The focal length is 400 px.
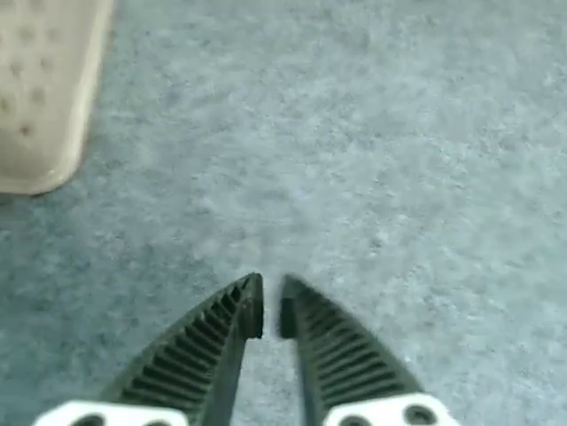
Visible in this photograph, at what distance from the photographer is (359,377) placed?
0.087 m

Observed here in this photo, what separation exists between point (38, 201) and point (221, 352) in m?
0.138

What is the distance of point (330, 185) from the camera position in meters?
0.201

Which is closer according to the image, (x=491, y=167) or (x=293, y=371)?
(x=293, y=371)

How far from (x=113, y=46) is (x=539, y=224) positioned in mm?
244

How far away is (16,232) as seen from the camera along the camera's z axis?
0.175 m

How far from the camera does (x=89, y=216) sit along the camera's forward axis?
181 mm

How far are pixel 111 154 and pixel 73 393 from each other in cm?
10.6

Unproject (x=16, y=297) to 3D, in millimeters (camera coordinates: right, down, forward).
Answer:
(-114, 35, 164)

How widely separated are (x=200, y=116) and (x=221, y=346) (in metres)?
0.143

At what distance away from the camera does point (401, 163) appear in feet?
0.691

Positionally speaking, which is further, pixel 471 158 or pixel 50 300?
pixel 471 158

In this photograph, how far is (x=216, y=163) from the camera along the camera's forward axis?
199 millimetres

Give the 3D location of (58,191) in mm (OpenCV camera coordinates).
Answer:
(-109, -10, 184)

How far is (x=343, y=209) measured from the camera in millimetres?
197

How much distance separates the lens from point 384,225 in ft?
0.640

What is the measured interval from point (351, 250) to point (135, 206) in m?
0.102

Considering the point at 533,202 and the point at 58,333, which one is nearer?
the point at 58,333

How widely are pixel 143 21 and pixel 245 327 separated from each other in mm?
196

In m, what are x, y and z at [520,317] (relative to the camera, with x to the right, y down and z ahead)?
(0.104, 0.048, 0.184)

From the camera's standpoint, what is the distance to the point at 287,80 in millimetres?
225
